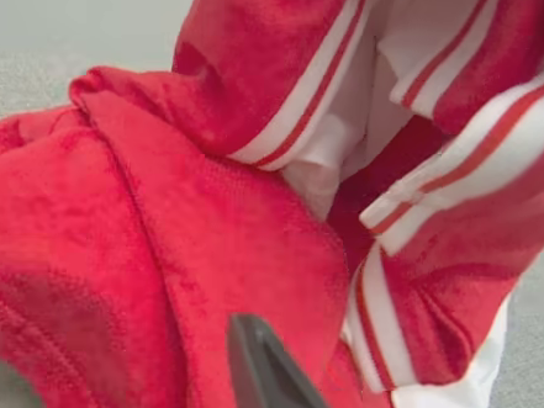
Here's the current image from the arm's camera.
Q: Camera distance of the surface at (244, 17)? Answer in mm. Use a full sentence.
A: The z-distance from the camera to the surface at (244, 17) is 187 millimeters.
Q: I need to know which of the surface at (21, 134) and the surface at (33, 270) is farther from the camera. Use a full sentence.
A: Of the two, the surface at (21, 134) and the surface at (33, 270), the farther is the surface at (21, 134).
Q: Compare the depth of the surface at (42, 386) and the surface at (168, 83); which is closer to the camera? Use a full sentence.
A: Depth-wise, of the surface at (42, 386) and the surface at (168, 83), the nearer is the surface at (42, 386).
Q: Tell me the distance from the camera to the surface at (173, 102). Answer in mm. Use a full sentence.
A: The depth of the surface at (173, 102) is 201 millimeters.
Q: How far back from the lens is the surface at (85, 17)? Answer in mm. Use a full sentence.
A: The distance from the camera to the surface at (85, 17) is 683 millimeters.
